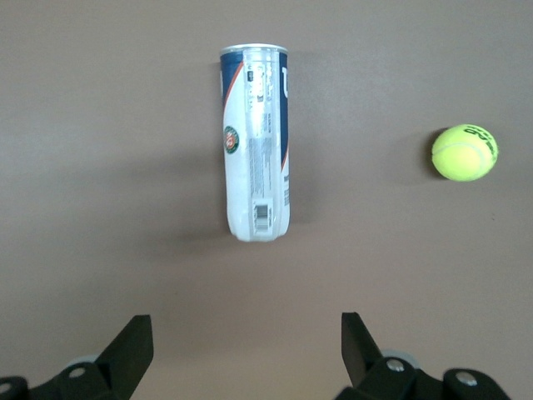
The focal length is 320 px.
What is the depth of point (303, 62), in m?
0.391
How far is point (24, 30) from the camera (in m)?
0.382
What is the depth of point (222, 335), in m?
0.475
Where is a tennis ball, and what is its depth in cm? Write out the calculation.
Location: (464, 152)
Endpoints: (464, 124), (464, 181)
Apparent span = 181 - 124 = 57 px
Real span: about 6.5 cm
Depth = focal length * real span / apparent span = 320 * 6.5 / 57 = 36.5 cm
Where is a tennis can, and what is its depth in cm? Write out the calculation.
Location: (256, 142)
Endpoints: (253, 43), (257, 241)
Apparent span = sqrt((257 - 253)^2 + (241 - 43)^2) = 198 px
Real span: about 20.9 cm
Depth = focal length * real span / apparent span = 320 * 20.9 / 198 = 33.8 cm
